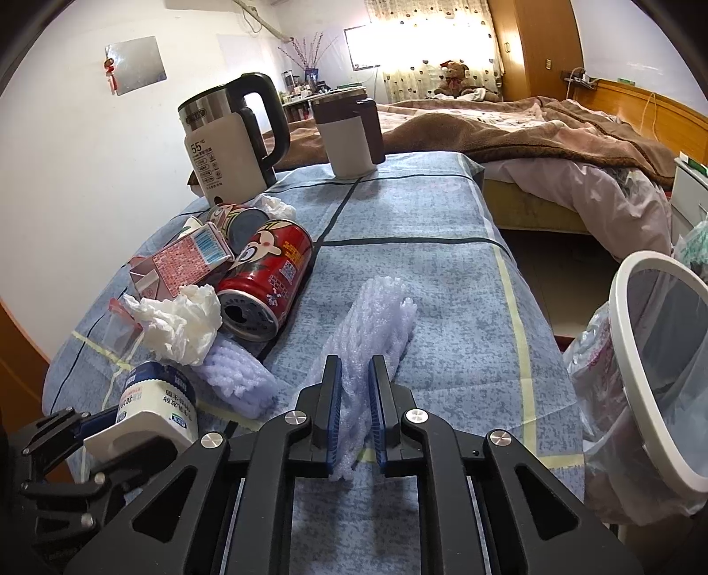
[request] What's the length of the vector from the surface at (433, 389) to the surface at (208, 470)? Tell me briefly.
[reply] Straight line: 108 millimeters.
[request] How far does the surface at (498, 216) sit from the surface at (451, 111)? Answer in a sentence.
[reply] They're about 1149 millimeters apart.
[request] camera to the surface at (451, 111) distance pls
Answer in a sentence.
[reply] Its depth is about 1315 millimeters.
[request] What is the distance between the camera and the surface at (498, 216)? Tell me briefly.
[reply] 665 millimeters.
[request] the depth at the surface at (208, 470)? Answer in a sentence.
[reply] That's 52 millimeters.
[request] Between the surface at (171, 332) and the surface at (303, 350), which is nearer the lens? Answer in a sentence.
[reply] I'd say the surface at (171, 332).
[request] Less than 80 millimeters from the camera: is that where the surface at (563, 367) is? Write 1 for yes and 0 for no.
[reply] 0
